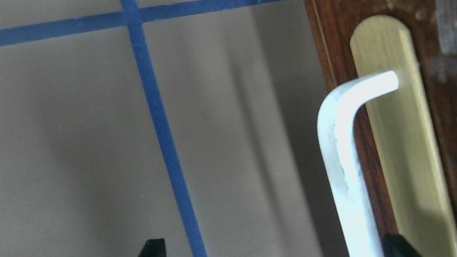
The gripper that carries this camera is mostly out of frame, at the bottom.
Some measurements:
fingertip distance (the white handle @ (343, 164))	0.054 metres
vertical aim offset for the brass plate @ (407, 164), gripper frame	0.037 metres up
left/right shift for the brass plate @ (407, 164)	0.062 metres to the right
